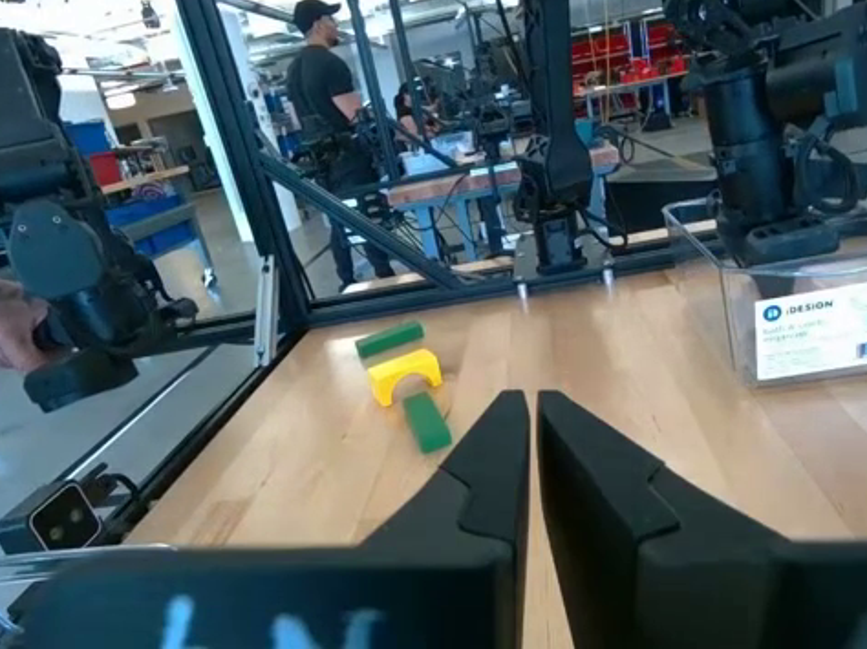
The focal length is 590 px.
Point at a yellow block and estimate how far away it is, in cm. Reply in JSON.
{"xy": [417, 362], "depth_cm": 54.3}
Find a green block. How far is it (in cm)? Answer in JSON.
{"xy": [430, 428], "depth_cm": 46.2}
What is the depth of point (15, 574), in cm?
35.4
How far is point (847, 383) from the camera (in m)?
0.42
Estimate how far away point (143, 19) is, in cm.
455.4
